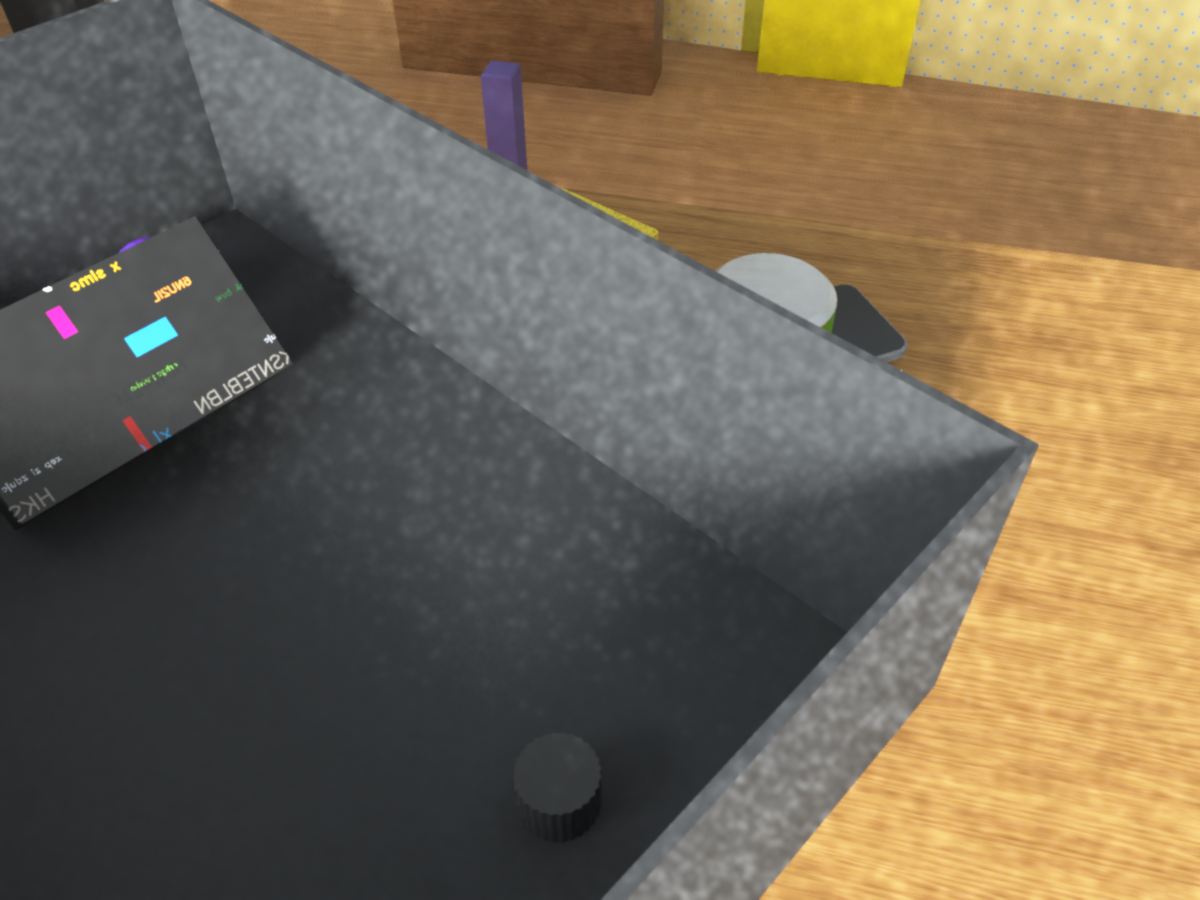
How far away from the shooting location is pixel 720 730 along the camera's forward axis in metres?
0.486

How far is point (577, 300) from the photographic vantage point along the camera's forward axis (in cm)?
53.0

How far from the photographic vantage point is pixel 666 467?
55.7cm

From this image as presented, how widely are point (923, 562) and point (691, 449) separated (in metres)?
0.200

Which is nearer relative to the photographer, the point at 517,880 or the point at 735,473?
the point at 517,880

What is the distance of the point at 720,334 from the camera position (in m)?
0.465

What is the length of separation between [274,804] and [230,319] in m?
0.266

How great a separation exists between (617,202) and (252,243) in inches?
10.60

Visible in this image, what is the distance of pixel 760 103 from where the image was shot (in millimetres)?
2700

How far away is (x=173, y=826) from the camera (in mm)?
457

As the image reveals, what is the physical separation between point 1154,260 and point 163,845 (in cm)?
232.0

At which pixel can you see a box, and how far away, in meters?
(122,365), 0.549 meters

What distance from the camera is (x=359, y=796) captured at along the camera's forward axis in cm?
46.5

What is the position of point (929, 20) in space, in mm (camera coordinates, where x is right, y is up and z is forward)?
(849, 1106, 2685)

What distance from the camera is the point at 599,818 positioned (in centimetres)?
45.7

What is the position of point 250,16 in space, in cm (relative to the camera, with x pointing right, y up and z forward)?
(-103.1, 127.9, 307.5)

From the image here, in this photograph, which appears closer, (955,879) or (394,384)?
(955,879)

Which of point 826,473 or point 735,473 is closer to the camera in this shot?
point 826,473
